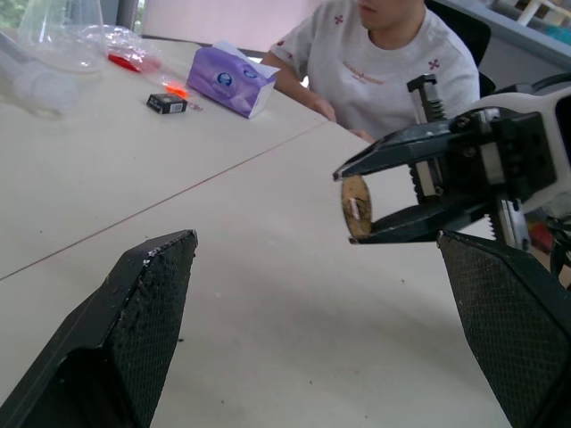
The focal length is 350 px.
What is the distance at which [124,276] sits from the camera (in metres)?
0.069

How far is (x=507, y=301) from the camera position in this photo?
7.1 centimetres

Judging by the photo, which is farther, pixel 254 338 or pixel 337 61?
pixel 337 61

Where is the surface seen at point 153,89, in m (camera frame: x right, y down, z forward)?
(-0.195, -0.188, 0.510)

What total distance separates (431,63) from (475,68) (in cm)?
10.9

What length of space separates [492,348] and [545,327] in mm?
18

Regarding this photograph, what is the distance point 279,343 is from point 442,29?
0.847 metres

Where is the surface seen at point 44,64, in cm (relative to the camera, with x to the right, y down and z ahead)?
(-29.9, -18.9, 42.5)

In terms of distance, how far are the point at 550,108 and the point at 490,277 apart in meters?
0.134

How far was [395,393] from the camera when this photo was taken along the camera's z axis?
0.249 metres

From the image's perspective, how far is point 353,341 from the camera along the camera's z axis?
271 mm

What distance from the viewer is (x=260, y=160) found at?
46.5cm

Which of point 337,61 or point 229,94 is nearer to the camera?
point 229,94

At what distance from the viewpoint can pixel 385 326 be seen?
299 mm

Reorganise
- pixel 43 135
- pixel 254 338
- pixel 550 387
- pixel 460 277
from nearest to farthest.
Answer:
pixel 550 387, pixel 460 277, pixel 254 338, pixel 43 135

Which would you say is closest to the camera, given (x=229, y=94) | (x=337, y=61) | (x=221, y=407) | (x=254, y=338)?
(x=221, y=407)

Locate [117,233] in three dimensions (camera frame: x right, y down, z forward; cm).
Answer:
(-12.9, 1.2, 26.7)

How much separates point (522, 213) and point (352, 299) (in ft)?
0.570

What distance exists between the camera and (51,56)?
1.427 ft

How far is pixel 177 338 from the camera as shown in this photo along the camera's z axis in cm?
8.4

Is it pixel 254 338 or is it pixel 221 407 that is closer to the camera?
pixel 221 407

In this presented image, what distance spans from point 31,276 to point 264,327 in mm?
151

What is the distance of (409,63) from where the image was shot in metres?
0.835
